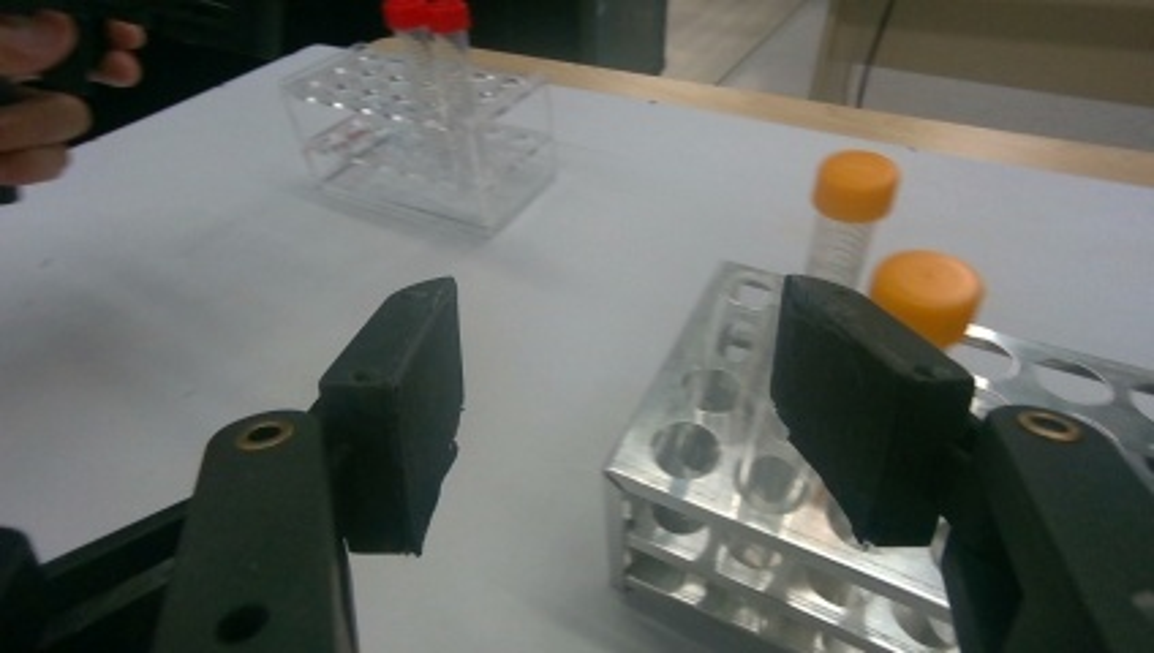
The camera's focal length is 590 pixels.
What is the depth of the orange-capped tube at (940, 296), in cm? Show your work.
True size ≈ 2.0 cm
Edge pixels: (885, 260), (971, 317)
Size in pixels = √((971 - 885)² + (317 - 260)²) = 103 px
Distance = focal length · true size / size in pixels = 590 · 2.0 / 103 = 11.5 cm
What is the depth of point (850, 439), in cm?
8.5
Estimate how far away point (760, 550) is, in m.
0.168
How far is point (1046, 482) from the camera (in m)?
0.061
